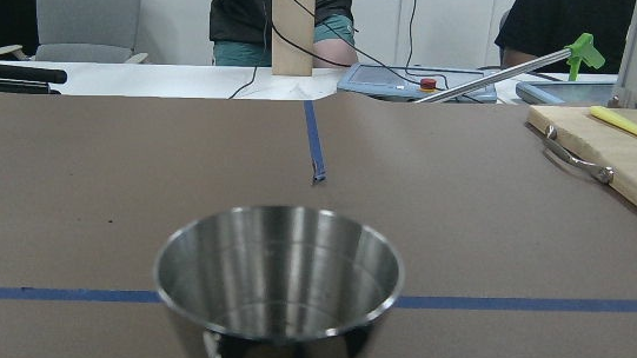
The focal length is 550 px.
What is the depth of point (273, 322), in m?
0.133
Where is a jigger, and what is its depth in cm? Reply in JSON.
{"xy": [278, 292], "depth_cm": 13.2}
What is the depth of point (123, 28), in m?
2.188
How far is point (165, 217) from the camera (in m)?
0.376
